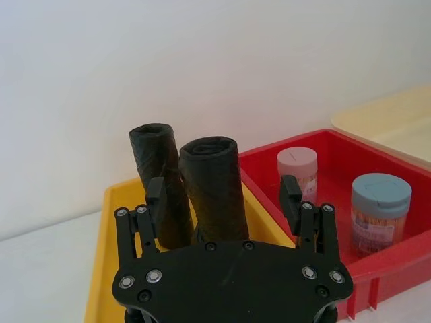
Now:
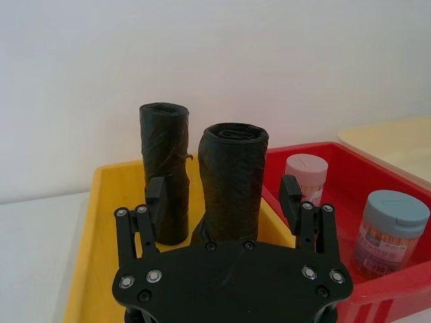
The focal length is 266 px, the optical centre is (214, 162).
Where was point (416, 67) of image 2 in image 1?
[405, 38]
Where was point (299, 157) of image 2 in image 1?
[289, 151]
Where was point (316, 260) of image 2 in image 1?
on the gripper
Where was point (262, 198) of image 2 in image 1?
[255, 197]
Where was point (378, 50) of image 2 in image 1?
[361, 29]
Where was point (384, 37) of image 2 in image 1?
[365, 15]
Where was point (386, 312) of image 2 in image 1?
[376, 290]
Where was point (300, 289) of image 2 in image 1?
on the gripper
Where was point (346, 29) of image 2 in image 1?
[323, 16]
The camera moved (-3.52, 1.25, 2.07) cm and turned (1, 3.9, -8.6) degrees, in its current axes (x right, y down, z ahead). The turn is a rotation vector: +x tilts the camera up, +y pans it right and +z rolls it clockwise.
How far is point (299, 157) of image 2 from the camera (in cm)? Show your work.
Same point in image 1: (289, 151)
Lens distortion: small
With the camera's turn undone = (289, 151) rotated by (-1, -3.9, 8.6) degrees = (270, 166)
Shift in x = 270 - 299 = -29 px
Pixels from centre = 270 - 214 = 56 px
Depth = (focal length * move right - pixels from centre * move ahead) / shift = (266 * (-3.52) - 56 * 2.07) / (-29) = (-936.32 - 115.92) / (-29) = -1052.24 / (-29) = 36.3 cm
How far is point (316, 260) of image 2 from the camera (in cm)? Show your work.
Same point in image 1: it moves with the camera, so can't triangulate
Depth by eye ~ 11.7 cm
